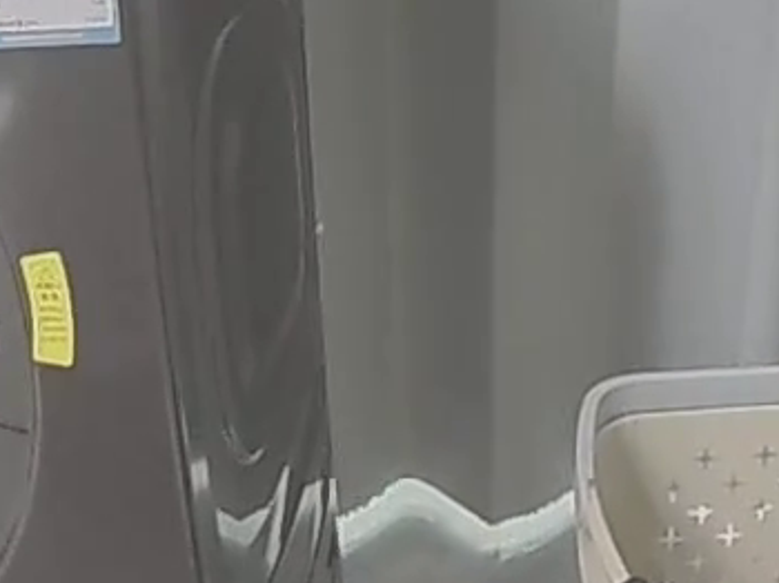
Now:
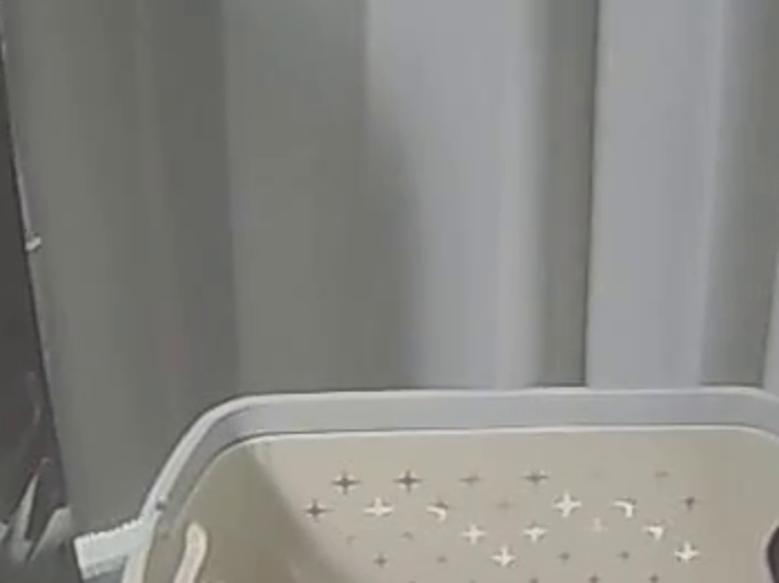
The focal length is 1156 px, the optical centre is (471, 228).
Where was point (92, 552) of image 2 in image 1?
[324, 547]
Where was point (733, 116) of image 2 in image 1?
out of view
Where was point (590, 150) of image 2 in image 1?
out of view
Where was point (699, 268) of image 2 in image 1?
out of view
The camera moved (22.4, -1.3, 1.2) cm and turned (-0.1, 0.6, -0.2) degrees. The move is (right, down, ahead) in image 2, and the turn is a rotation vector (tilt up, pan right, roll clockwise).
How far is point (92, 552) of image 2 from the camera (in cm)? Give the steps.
Same point in image 1: (324, 547)
Lens distortion: too large to triangulate
Depth ≈ 111.2 cm
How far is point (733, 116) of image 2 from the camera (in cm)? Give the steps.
Same point in image 1: out of view, so can't triangulate
Depth ≈ 100.6 cm
